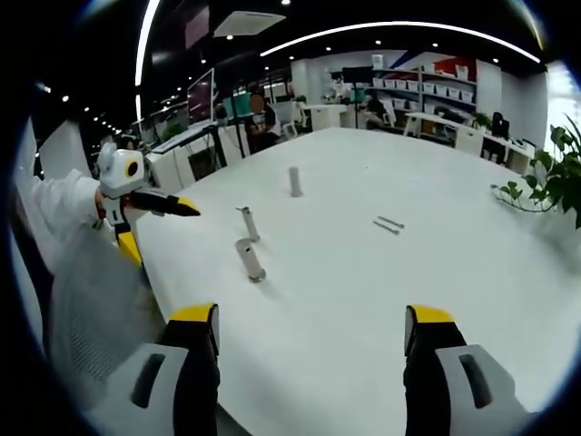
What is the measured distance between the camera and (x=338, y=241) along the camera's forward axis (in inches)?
11.85

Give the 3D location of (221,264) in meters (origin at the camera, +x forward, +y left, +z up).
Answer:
(0.284, 0.128, -0.067)

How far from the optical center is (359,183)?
452 mm

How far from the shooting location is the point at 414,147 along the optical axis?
0.695 metres

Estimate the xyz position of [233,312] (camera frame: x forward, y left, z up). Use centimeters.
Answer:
(21.5, 8.7, -11.3)

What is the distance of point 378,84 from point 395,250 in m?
5.595

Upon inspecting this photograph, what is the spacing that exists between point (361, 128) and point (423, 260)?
439.0 centimetres

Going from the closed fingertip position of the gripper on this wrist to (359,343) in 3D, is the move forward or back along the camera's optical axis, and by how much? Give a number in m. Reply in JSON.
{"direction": "forward", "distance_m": 0.044}

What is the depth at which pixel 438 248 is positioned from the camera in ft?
0.835

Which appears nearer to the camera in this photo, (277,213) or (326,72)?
(277,213)

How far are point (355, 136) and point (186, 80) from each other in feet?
17.931

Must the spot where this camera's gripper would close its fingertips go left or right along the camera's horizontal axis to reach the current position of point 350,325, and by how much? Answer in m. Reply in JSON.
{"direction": "right", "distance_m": 0.050}

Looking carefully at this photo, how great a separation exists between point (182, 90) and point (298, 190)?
5762 mm

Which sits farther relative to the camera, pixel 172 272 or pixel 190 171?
pixel 190 171

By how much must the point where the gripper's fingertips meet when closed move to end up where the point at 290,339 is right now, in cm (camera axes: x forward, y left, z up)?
(5.8, 1.8, -6.6)

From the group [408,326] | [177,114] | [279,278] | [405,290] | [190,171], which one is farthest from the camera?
[177,114]

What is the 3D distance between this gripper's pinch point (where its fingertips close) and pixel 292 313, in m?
0.097

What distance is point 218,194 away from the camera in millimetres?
493

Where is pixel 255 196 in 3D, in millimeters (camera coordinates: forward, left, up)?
(453, 113, 63)

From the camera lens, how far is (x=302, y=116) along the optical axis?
326.8 cm

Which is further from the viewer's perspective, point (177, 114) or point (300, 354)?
point (177, 114)

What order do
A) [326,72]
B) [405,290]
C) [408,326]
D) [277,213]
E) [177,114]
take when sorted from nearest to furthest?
[408,326], [405,290], [277,213], [177,114], [326,72]

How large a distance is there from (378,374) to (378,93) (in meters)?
5.737

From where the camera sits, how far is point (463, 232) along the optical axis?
0.270 m

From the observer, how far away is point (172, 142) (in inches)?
23.17

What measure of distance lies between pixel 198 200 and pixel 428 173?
2.217 ft

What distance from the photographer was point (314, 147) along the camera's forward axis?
0.746 meters
